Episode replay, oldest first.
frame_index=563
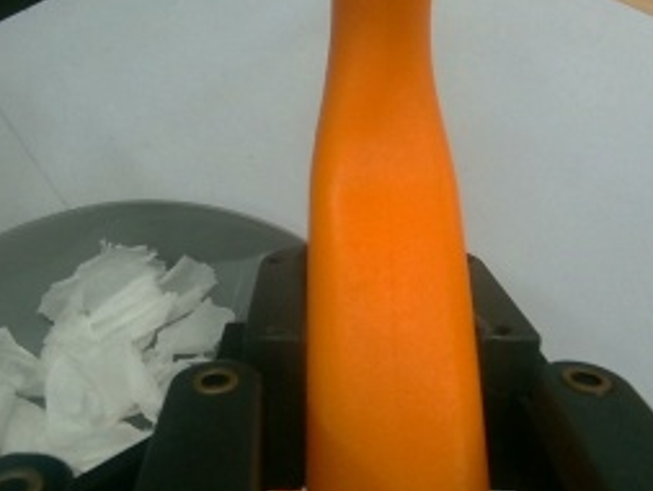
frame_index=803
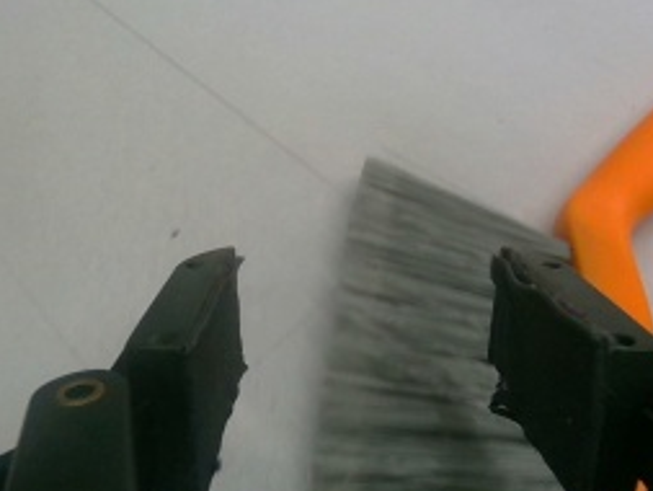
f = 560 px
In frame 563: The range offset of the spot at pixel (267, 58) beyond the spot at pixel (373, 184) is 0.220 m.
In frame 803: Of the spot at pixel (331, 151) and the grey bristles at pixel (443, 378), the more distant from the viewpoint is the spot at pixel (331, 151).
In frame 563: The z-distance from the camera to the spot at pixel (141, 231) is 0.230 m.
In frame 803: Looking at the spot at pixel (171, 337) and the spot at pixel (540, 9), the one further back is the spot at pixel (540, 9).
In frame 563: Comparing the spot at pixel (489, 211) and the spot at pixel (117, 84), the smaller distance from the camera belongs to the spot at pixel (489, 211).
